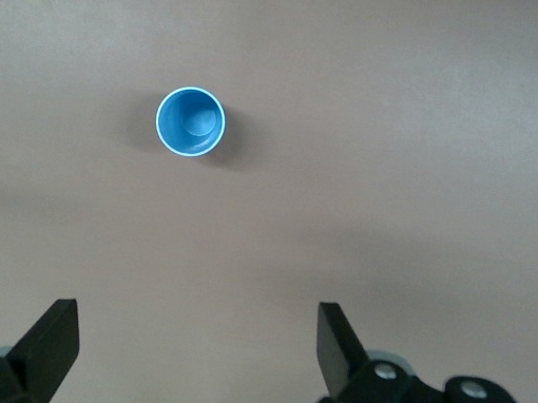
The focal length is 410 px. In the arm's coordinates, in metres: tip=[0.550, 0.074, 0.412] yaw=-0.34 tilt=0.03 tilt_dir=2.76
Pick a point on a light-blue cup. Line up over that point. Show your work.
Light-blue cup: at (191, 117)
Going straight down, the gripper lands at: (225, 170)
Gap right in the picture ≈ -0.047 m
Gap up in the picture ≈ 0.075 m
Picture right, in the arm's axes = (cos(yaw), sin(yaw)) = (cos(-0.34), sin(-0.34)) = (0.943, -0.333)
Picture up, in the arm's axes = (-sin(yaw), cos(yaw)) = (0.333, 0.943)
Move = gap right · picture right + gap up · picture up = -0.047 · (0.943, -0.333) + 0.075 · (0.333, 0.943) = (-0.019, 0.086) m
Goal = tip + move = (0.550, 0.074) + (-0.019, 0.086) = (0.531, 0.160) m
Distance to move = √((-0.019)² + 0.086²) = 0.088 m
Lined up before moving (within 0.02 m)? 0.088 ≥ 0.02, so no
